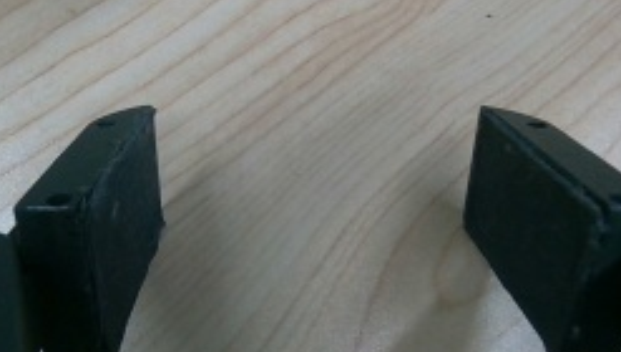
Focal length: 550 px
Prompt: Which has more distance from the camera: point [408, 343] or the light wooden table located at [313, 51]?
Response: light wooden table located at [313, 51]

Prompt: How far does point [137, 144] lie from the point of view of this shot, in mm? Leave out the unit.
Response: 82

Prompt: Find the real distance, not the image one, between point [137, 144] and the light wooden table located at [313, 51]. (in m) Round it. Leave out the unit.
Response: 0.06

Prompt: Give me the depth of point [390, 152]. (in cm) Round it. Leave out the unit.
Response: 12

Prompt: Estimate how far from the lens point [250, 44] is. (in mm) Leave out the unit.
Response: 125

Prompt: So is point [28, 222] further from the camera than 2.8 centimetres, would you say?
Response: yep

